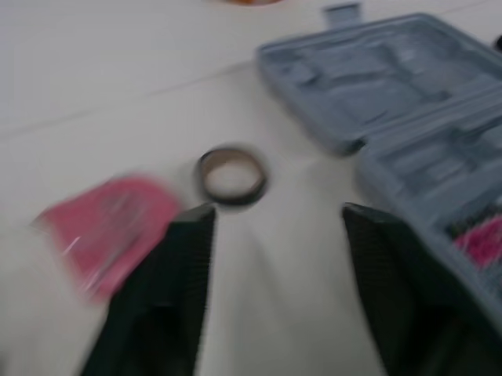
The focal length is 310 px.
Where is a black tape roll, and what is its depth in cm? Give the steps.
Position in the image: (218, 157)
Edge pixels: (198, 176), (267, 176)
Apparent size = 267 - 198 = 69 px
Physical size ≈ 4.3 cm
Distance from the camera = focal length · physical size / apparent size = 310 · 4.3 / 69 = 19.3 cm
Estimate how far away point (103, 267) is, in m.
0.142
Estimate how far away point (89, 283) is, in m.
0.144
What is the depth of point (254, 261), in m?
0.155
